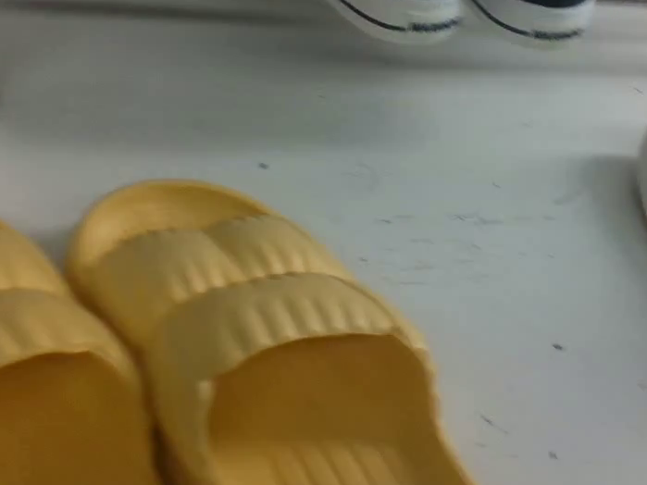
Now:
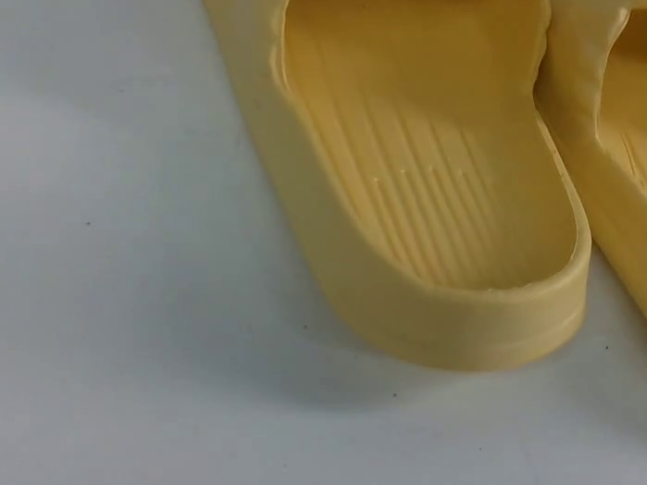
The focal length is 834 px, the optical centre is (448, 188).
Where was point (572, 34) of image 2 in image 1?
[168, 411]
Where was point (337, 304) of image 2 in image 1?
out of view
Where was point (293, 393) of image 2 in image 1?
out of view
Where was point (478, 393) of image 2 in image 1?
out of view
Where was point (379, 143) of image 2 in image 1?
out of view
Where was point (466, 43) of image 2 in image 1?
[75, 430]
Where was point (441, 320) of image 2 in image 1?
out of view
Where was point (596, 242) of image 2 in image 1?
out of view
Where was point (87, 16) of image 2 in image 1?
out of view
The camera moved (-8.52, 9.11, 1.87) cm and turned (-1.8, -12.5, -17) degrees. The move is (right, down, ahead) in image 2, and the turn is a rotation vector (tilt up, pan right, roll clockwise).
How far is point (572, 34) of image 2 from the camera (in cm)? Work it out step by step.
Same point in image 1: (168, 411)
Lens distortion: small
Corrected for the turn = (168, 411) rotated by (1.8, 12.5, 17) degrees = (313, 312)
Shift in y = 312 - 34 = 278 px
Pixels from centre = 312 - 188 = 124 px
Depth = (focal length * move down - pixels from centre * move ahead) / shift = (834 * 9.11 - 124 * 1.87) / 278 = (7597.74 - 231.88) / 278 = 7365.86 / 278 = 26.5 cm
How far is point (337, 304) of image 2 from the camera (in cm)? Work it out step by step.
Same point in image 1: out of view, so can't triangulate
Depth: about 21.0 cm
